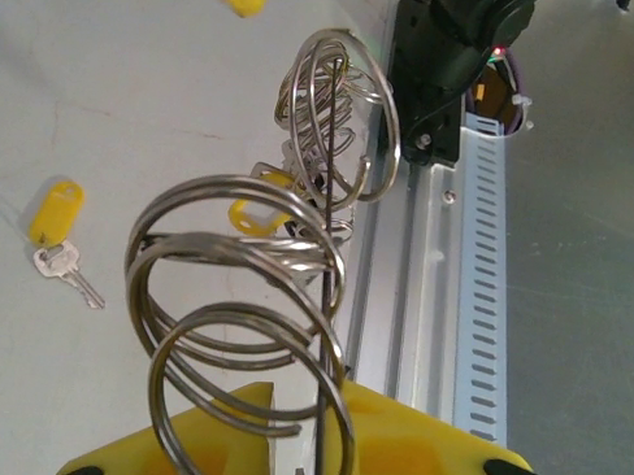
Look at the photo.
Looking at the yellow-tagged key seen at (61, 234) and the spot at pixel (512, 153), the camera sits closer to the yellow-tagged key seen at (61, 234).
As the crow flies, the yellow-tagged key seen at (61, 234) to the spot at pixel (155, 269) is 6.1 centimeters.
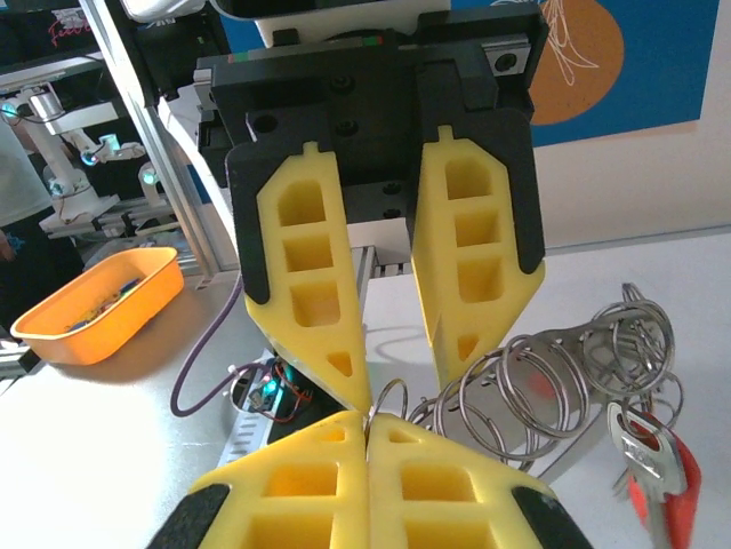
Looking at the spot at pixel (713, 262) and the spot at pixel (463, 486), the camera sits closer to the spot at pixel (463, 486).
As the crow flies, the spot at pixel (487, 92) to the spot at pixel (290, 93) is 5.0 centimeters.
